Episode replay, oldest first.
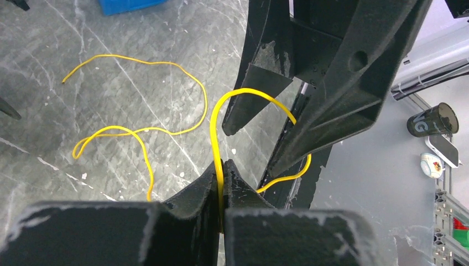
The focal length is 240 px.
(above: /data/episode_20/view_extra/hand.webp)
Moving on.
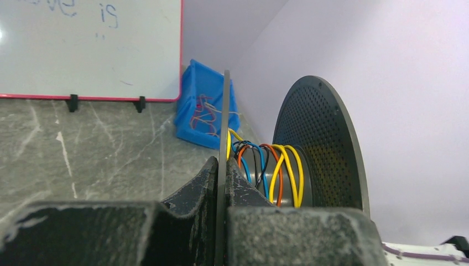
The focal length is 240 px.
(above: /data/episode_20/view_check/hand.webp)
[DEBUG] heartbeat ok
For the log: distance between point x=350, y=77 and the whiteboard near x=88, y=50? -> approximately 0.695 m
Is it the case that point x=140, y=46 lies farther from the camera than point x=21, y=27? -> yes
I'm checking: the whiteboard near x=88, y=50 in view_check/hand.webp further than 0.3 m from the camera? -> yes
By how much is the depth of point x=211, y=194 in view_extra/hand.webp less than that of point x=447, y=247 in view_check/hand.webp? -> 0.334 m
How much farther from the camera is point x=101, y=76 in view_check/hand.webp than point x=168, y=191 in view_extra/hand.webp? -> 0.149 m
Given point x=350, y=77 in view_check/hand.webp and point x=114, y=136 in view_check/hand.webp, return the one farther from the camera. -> point x=350, y=77 in view_check/hand.webp
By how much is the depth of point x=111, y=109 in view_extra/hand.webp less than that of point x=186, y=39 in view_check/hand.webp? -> 0.405 m
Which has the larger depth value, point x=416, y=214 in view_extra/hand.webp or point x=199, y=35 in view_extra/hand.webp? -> point x=416, y=214 in view_extra/hand.webp
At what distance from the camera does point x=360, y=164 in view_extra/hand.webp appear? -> approximately 0.574 m
